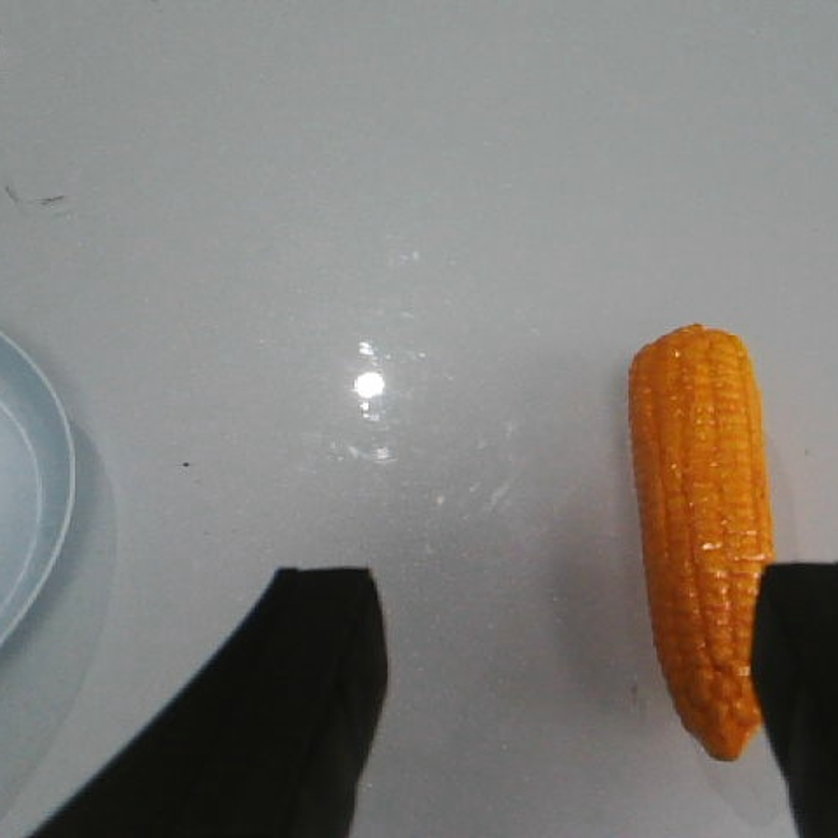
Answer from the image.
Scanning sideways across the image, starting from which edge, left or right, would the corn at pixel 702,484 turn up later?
left
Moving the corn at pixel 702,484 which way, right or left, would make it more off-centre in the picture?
right
